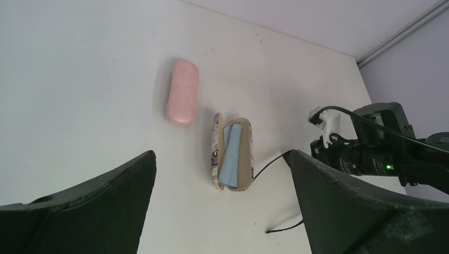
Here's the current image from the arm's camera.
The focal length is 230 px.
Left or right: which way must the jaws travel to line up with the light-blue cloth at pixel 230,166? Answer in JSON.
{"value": "right"}
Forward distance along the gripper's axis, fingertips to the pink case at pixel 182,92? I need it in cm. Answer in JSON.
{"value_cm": 27.4}
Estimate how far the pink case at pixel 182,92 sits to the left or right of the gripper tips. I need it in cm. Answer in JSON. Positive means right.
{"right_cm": -8.6}
